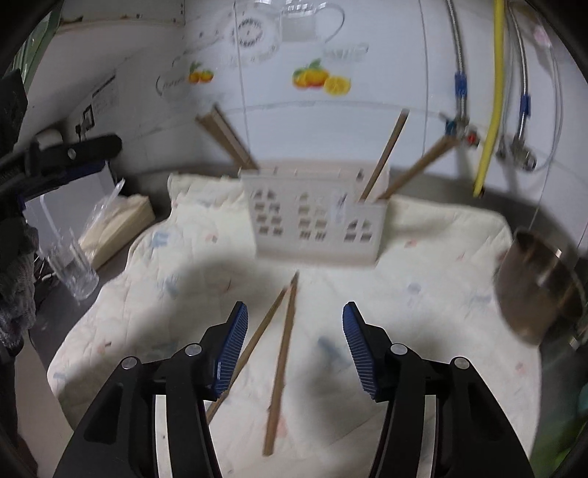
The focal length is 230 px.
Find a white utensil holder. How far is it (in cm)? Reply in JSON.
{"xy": [307, 211], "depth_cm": 28.6}
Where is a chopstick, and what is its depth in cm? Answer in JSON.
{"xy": [280, 370], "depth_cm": 21.1}
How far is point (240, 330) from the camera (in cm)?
10.1
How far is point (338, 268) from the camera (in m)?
0.329
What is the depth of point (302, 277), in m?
0.320
